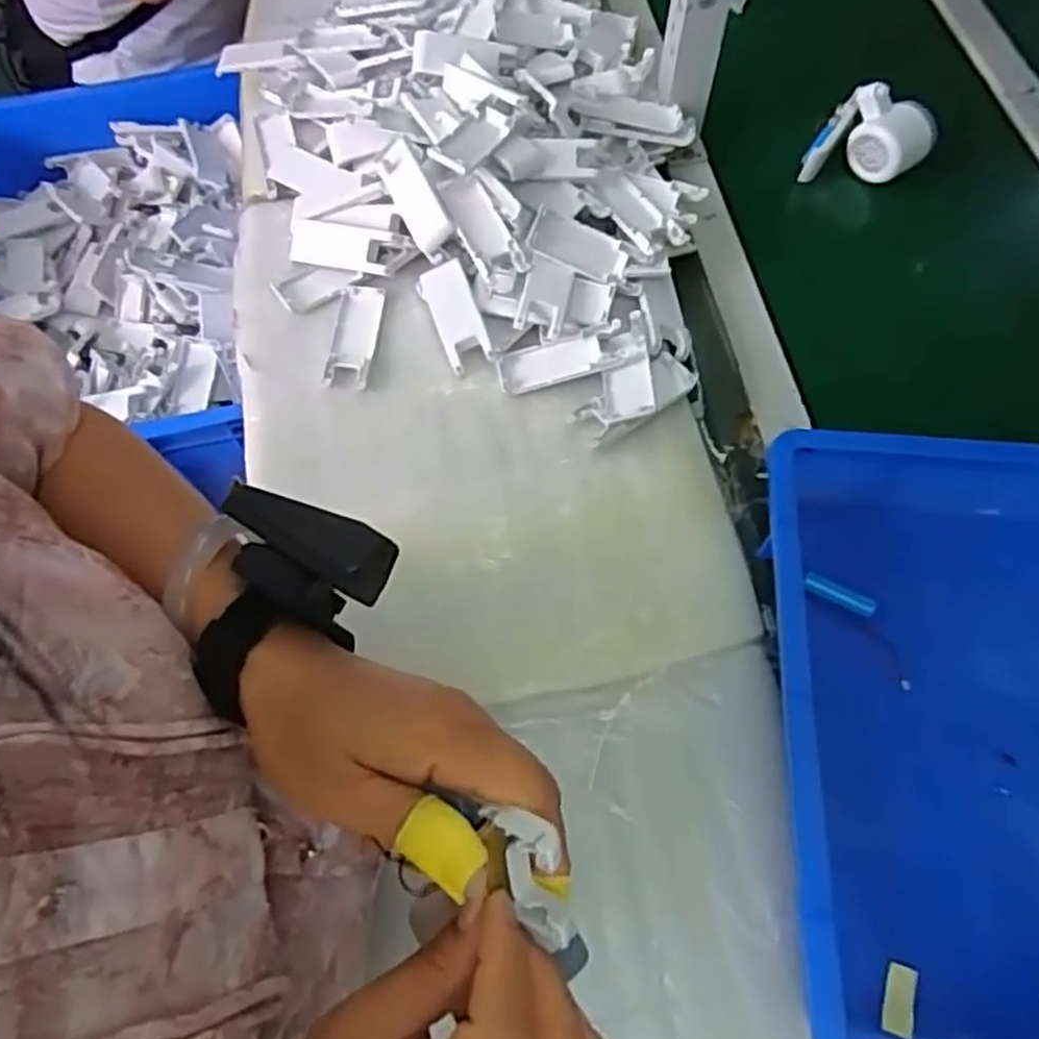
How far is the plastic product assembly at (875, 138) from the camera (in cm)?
74.2
